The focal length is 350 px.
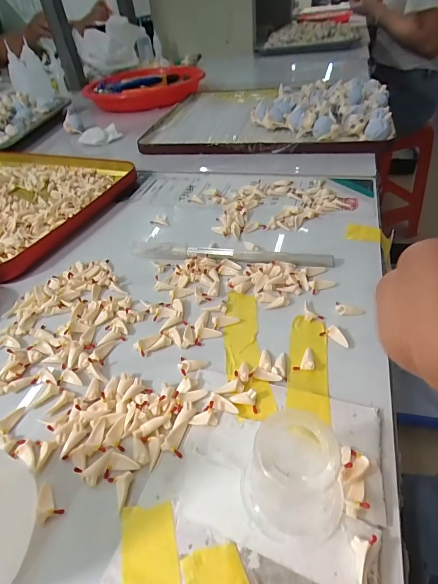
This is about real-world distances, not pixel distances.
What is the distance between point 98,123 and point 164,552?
1.998 feet

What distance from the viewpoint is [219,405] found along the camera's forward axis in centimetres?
16.7

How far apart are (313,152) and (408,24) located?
1.30 meters

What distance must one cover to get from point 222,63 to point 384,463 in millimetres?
1036

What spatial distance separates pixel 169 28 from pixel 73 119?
2.343 ft

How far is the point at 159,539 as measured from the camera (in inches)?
5.13

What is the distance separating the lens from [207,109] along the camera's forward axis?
0.53 meters

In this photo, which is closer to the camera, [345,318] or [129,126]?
[345,318]

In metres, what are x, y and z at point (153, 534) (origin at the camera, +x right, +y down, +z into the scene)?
(-0.025, 0.091, 0.132)

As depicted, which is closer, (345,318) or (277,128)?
(345,318)

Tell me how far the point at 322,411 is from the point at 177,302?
0.11 m

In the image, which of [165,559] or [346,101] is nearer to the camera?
[165,559]

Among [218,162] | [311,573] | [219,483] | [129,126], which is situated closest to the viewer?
[311,573]

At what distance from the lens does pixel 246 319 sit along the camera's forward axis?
214 mm

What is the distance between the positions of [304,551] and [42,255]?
262 mm

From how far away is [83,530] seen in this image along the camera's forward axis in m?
0.14

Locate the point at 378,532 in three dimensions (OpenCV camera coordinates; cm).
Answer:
(5.7, 8.7, 12.6)

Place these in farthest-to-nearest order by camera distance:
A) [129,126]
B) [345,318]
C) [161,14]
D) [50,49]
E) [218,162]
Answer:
1. [161,14]
2. [50,49]
3. [129,126]
4. [218,162]
5. [345,318]

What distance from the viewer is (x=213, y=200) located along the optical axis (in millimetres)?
325

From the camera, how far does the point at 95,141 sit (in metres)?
0.47

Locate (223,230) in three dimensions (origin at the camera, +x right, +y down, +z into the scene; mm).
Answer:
(4, -50, 286)

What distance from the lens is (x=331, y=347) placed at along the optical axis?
0.628 ft

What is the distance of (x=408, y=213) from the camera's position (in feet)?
4.84
